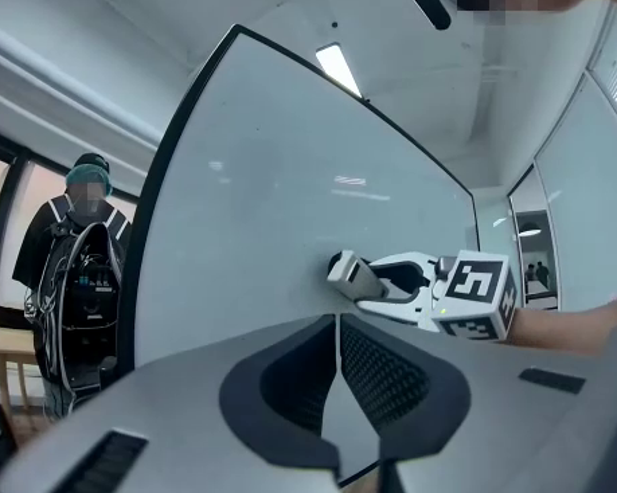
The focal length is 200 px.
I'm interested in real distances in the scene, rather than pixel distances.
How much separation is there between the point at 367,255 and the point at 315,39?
2.145m

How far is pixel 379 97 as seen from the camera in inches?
77.92

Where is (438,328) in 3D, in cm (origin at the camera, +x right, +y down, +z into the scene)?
(13.2, 9.0, 18.1)

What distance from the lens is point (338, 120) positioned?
0.380 meters

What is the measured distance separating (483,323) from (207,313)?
298mm

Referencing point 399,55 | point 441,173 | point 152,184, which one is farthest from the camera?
point 399,55

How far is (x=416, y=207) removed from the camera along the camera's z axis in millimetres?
502

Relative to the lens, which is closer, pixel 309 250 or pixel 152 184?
pixel 152 184

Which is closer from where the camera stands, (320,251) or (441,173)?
(320,251)

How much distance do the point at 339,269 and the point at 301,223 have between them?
95 mm

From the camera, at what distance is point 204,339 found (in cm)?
23.6

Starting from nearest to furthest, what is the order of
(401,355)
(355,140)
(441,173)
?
1. (401,355)
2. (355,140)
3. (441,173)

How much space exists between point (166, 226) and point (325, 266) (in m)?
0.235

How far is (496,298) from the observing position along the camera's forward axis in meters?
0.131

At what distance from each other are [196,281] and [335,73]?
1.812m

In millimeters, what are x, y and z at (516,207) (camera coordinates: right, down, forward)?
(2717, -435, 1813)

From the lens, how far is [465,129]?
2.109 metres

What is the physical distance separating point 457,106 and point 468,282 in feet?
9.850

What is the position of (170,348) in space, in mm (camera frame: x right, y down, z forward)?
(-165, 123, 212)

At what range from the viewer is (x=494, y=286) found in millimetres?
139

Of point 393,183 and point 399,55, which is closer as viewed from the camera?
point 393,183

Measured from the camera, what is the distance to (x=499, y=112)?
155.3 centimetres

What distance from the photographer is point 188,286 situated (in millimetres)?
232
